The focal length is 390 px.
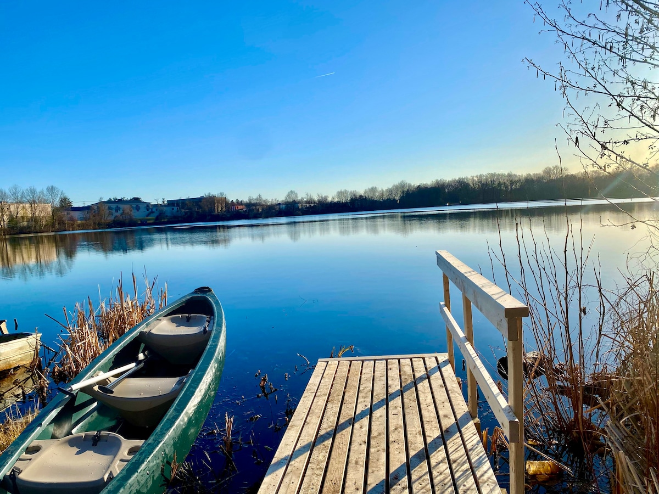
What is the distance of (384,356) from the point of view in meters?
4.08

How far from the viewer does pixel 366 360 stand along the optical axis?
4102 mm

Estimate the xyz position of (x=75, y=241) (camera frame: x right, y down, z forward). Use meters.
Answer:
(-26.25, -0.60, 40.12)

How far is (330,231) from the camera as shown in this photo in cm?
3541

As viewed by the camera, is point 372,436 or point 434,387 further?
point 434,387

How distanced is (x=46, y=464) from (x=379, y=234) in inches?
1081

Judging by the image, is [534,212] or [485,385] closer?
[485,385]

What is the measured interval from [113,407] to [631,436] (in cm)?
418

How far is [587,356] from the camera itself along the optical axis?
5.36 m

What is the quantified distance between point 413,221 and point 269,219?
40.1 m

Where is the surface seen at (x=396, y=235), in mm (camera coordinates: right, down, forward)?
(4654, -785, 27078)

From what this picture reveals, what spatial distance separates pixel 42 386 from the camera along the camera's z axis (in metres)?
5.94

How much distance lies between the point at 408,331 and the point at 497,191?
13.2ft

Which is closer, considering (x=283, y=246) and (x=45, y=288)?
(x=45, y=288)

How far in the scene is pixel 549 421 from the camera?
396cm

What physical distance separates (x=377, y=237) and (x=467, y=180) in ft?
193

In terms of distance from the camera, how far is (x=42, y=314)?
11312 mm

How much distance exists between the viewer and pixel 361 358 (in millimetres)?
4164

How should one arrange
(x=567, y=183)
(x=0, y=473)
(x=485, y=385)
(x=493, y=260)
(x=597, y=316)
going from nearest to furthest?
(x=485, y=385)
(x=0, y=473)
(x=567, y=183)
(x=597, y=316)
(x=493, y=260)

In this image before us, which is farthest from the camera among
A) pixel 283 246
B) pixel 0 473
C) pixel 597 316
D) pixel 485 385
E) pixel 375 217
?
pixel 375 217

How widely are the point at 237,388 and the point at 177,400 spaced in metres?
2.30

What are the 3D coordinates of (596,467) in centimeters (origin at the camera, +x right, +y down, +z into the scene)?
(243, 201, 354)

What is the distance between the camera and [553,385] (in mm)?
3646
